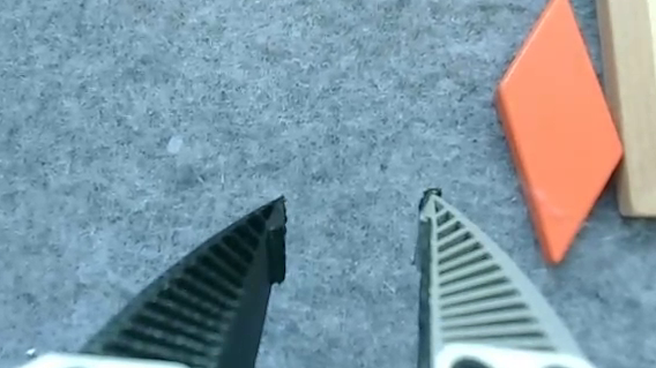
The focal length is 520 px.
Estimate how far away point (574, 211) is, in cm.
12.9
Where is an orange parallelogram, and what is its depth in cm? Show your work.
Position in the image: (558, 126)
Edges: (508, 142), (609, 109)
Size in the image = sqrt((609 - 508)**2 + (142 - 109)**2) = 106 px
Actual size ~ 2.6 cm
Distance from the camera = focal length * actual size / size in the image = 520 * 2.6 / 106 = 12.8 cm
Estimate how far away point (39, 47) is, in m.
0.178
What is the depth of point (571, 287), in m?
0.134
